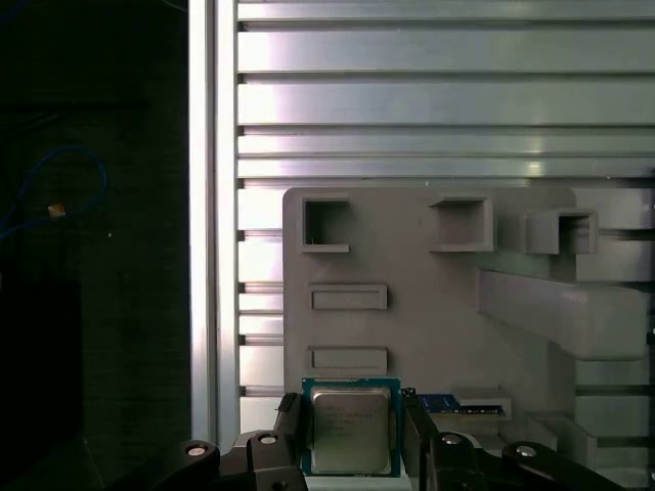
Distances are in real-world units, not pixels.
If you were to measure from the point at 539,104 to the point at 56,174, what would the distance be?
50.58 inches

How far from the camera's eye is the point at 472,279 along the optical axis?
29.9cm

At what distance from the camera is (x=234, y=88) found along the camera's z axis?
306 mm

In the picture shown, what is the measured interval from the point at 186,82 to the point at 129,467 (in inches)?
44.40

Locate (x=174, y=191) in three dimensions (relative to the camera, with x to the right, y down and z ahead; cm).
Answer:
(-44.0, -16.8, 115.8)

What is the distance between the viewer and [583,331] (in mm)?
162

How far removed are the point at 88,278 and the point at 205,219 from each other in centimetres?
105.1

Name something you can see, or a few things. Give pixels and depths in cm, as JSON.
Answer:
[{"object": "grey fixture plate", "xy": [430, 318], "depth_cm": 30.0}, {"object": "cpu", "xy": [350, 428], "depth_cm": 14.1}]

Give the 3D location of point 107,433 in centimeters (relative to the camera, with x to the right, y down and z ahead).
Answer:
(-63.9, 53.1, 116.3)

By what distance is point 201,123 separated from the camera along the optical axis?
305mm

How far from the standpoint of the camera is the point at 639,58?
0.992ft

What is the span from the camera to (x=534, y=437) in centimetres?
28.2

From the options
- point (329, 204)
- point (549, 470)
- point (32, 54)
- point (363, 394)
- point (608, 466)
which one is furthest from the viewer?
point (32, 54)

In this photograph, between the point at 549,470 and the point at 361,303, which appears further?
the point at 361,303

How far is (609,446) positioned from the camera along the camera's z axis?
0.308 meters

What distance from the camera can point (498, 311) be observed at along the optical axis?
261 millimetres

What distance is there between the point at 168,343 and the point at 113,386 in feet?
0.675
